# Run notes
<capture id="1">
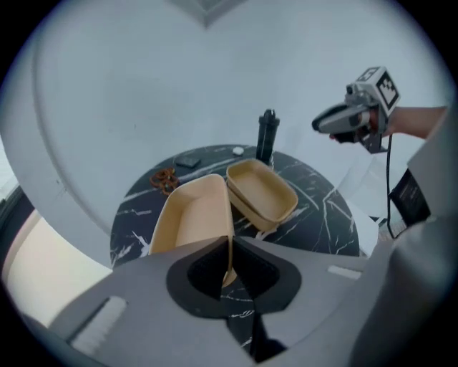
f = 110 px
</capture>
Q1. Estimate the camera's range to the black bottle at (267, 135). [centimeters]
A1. 41.8 centimetres

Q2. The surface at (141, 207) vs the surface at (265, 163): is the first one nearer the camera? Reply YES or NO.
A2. YES

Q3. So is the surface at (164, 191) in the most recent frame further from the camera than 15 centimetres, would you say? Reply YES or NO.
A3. YES

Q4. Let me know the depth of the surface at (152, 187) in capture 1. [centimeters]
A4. 33.5 centimetres

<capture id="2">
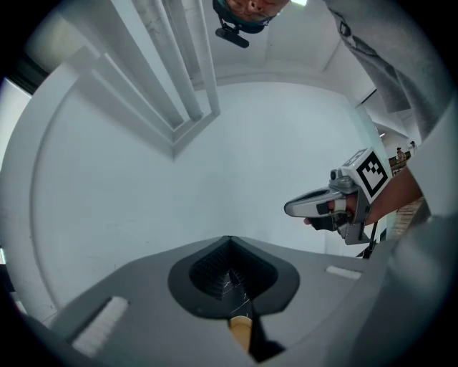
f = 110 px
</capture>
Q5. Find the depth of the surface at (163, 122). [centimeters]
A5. 80.7 centimetres

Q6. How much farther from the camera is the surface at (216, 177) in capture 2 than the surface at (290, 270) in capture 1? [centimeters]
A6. 84.4 centimetres

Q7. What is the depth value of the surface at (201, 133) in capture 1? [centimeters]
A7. 67.9 centimetres

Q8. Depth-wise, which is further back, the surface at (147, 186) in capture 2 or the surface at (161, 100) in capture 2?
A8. The surface at (161, 100) in capture 2

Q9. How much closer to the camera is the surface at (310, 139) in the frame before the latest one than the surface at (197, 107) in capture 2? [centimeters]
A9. 19.7 centimetres

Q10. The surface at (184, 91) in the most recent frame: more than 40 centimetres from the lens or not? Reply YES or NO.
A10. YES

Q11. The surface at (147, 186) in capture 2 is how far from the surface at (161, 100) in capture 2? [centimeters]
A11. 70.7 centimetres

